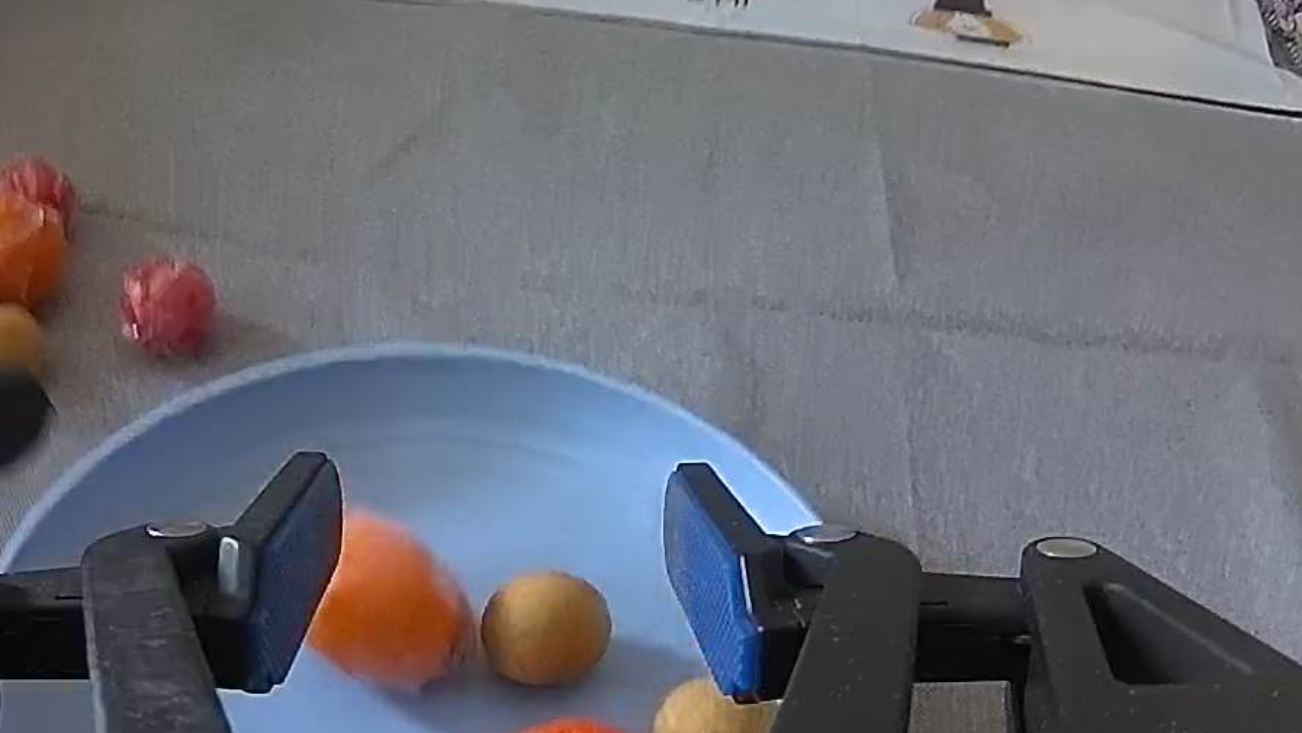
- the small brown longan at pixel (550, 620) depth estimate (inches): 8.8
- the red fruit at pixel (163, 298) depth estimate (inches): 12.3
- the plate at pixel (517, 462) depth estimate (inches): 11.1
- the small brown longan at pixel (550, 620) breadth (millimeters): 29
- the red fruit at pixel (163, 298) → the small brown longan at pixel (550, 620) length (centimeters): 15.6
